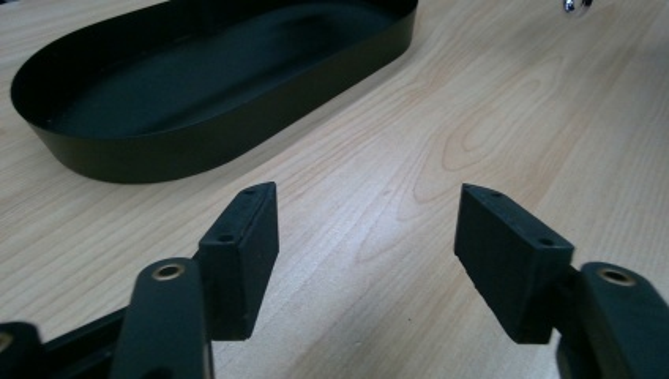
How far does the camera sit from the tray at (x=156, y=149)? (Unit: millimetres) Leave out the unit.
164

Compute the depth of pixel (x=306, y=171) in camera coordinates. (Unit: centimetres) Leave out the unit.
18.5

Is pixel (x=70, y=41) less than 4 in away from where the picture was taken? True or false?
False.

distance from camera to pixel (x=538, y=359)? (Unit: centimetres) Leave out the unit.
12.1

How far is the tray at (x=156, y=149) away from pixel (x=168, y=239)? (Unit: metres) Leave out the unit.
0.044

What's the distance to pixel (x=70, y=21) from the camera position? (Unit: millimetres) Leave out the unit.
317

